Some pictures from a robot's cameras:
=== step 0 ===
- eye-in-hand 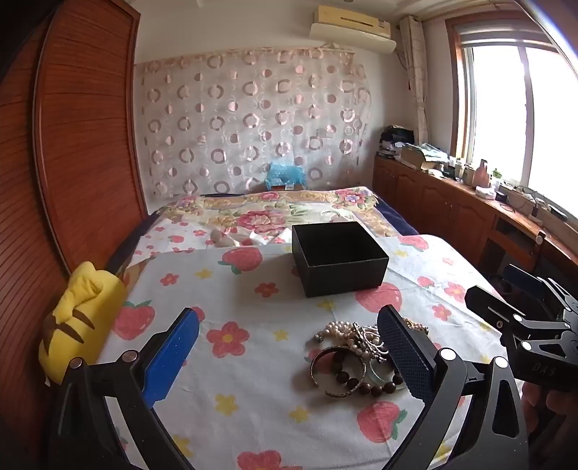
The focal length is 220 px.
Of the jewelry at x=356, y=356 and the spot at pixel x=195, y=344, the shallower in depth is the jewelry at x=356, y=356.
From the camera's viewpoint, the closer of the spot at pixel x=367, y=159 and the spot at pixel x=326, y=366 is the spot at pixel x=326, y=366.
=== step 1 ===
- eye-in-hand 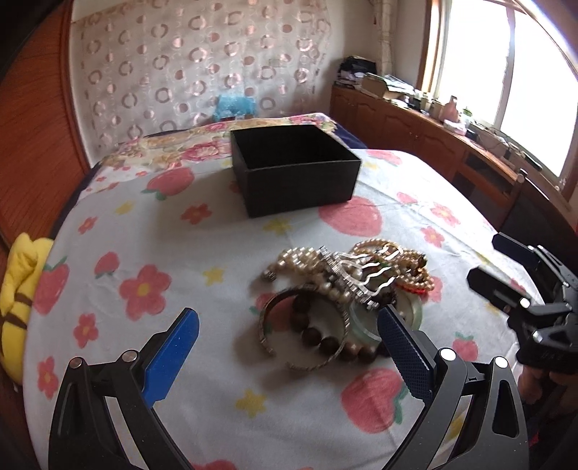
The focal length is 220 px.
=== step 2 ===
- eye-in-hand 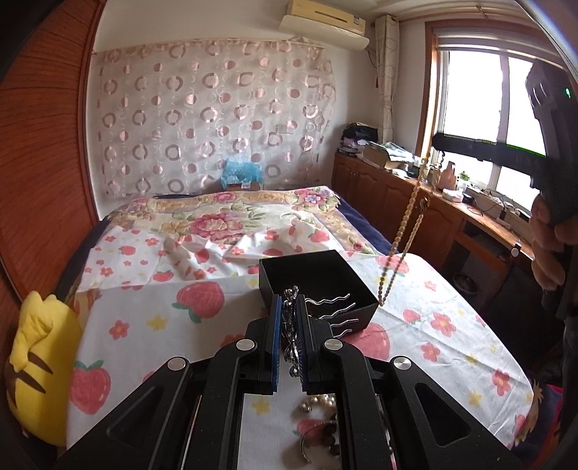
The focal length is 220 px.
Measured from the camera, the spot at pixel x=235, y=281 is 35.7cm away.
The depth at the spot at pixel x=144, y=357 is 21.2cm.
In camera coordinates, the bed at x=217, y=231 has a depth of 102.4cm.
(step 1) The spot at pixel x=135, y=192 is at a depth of 26.0cm.
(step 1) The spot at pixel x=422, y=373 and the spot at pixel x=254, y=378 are 10.6cm apart.
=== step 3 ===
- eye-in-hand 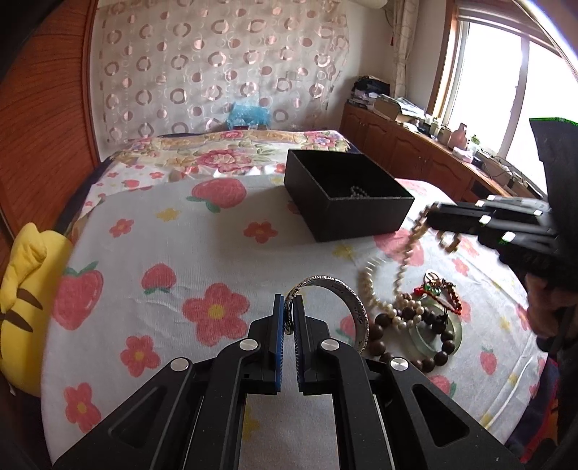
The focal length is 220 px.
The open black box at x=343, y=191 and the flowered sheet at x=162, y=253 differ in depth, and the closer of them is the flowered sheet.
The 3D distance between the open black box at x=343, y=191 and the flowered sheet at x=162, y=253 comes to 26.5cm.
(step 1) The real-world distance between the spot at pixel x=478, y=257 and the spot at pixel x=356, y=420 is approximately 25.4cm.
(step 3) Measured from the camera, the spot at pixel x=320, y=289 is 19.7cm away.
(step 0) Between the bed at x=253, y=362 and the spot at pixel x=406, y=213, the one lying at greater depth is the spot at pixel x=406, y=213.
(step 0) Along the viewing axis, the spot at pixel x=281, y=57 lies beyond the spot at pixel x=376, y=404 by 134.1cm.
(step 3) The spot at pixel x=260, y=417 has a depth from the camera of 11.4cm.
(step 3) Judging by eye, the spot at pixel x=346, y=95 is 184.9cm from the camera.
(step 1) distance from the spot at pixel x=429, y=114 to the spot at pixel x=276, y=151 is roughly 175.1cm
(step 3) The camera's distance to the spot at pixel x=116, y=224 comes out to 21.8cm.
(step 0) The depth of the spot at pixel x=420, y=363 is 6.2cm.
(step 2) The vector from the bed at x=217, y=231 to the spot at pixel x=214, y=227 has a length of 4.3cm.
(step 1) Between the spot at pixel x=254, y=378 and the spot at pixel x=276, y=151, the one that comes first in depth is the spot at pixel x=254, y=378.
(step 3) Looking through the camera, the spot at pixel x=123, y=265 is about 18.0cm away.
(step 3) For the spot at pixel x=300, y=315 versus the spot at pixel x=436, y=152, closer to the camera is the spot at pixel x=300, y=315.
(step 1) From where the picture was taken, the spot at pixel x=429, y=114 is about 127.1cm away.
